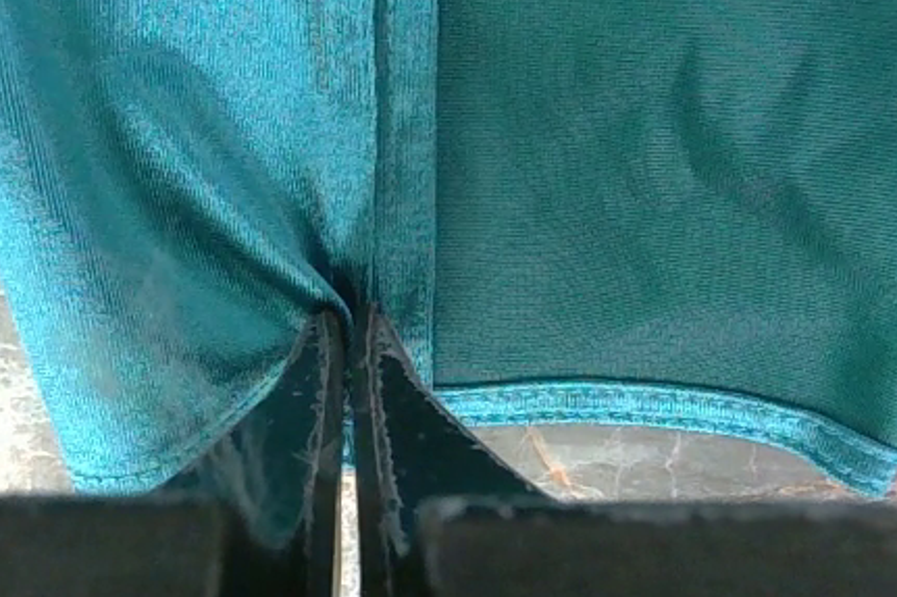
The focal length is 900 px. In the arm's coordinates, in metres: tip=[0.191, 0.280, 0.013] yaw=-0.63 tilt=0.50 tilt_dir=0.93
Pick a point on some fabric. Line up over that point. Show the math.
Fabric: at (485, 32)
Going straight down, the gripper lands at: (352, 330)
Gap right in the image ≈ 0.020 m
Gap up in the image ≈ 0.049 m
Image right, in the arm's axes = (cos(yaw), sin(yaw)) = (cos(-0.63), sin(-0.63)) = (0.808, -0.589)
Image up, in the arm's axes = (-sin(yaw), cos(yaw)) = (0.589, 0.808)
Move = gap right × image right + gap up × image up = 0.020 × (0.808, -0.589) + 0.049 × (0.589, 0.808) = (0.045, 0.028) m
Target = tip + move = (0.191, 0.280) + (0.045, 0.028) = (0.236, 0.308) m
Distance to move = √(0.045² + 0.028²) = 0.053 m
Lined up to begin with (within 0.02 m)? 0.053 ≥ 0.02, so no
